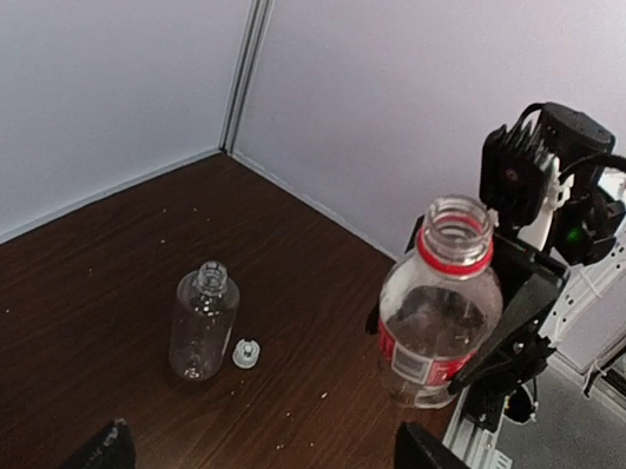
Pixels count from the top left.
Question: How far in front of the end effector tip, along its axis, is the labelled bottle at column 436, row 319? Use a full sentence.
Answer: The along-axis distance from the fingertips to the labelled bottle at column 436, row 319 works out to 0.063 m.

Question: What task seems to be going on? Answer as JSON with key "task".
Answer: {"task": "a robot gripper handling a plastic bottle"}

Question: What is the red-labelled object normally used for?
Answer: It is normally used for holding a drink.

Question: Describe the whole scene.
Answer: A black robot gripper on the right holds a clear bottle with a red and white label above a dark wooden table. Another clear bottle, with no label, stands on the table beside a small round whitish item. Plain pale panels form the background.

